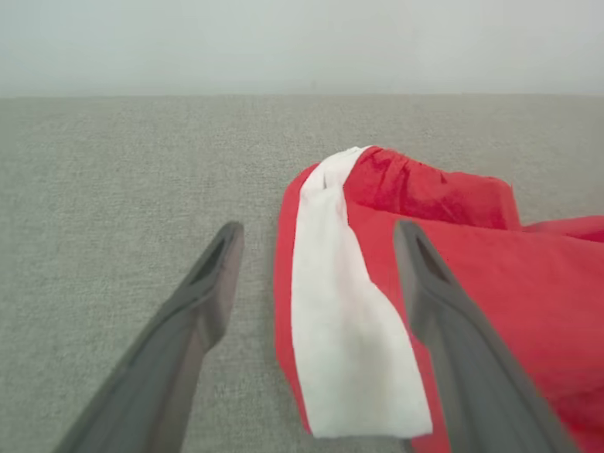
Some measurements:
The camera's distance to the spot at column 508, row 178 comes out to 26.4 cm.
The camera's distance to the spot at column 383, row 301 comes out to 14.1 cm.
The camera's distance to the spot at column 528, row 293 comes out to 14.6 cm.
The camera's distance to the spot at column 406, row 396 comes out to 11.9 cm.
The camera's distance to the spot at column 298, row 359 comes out to 12.8 cm.
The camera's distance to the spot at column 309, row 281 comes out to 15.0 cm.
The depth of the spot at column 44, row 376 is 15.5 cm.
